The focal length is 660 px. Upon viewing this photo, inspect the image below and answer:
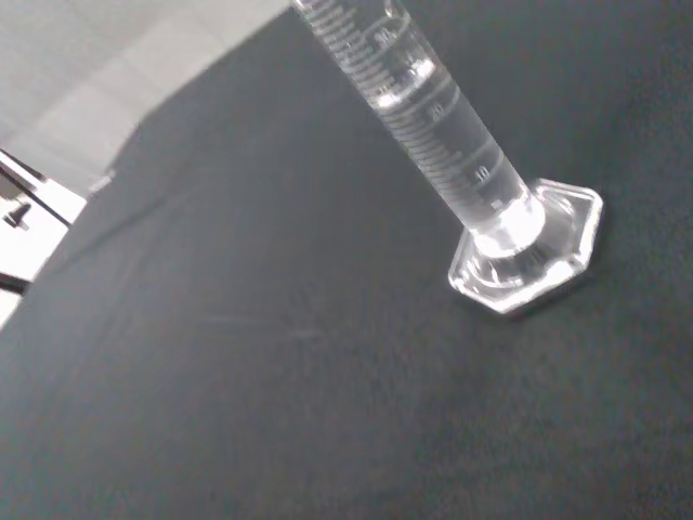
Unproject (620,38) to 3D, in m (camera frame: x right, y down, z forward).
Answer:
(0.125, -0.103, 0.308)

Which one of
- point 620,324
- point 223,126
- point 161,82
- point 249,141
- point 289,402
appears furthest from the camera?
point 161,82

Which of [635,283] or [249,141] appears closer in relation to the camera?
[635,283]

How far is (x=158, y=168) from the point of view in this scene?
27.61 inches

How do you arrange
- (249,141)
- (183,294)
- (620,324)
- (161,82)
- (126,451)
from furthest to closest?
(161,82), (249,141), (183,294), (126,451), (620,324)

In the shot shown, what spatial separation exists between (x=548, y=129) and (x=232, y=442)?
0.198 meters

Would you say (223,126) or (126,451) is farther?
(223,126)

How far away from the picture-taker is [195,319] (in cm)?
40.3

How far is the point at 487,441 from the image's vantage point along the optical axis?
0.207m

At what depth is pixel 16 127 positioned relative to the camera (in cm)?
190.0

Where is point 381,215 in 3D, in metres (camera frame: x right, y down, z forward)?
(0.017, -0.024, 0.340)

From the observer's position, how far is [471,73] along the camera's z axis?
38.1 cm

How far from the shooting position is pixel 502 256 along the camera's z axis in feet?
0.783

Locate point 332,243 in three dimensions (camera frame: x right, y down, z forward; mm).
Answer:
(-9, -10, 354)

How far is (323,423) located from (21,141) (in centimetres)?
198.8

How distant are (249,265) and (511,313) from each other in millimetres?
205

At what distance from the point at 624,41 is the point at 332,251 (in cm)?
17.0

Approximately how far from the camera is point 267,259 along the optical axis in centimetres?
39.3

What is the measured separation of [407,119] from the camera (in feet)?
0.688

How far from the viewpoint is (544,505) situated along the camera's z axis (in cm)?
18.2

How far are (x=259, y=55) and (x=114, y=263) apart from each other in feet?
0.989

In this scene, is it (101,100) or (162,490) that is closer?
(162,490)

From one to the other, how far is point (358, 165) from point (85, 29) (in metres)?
1.498
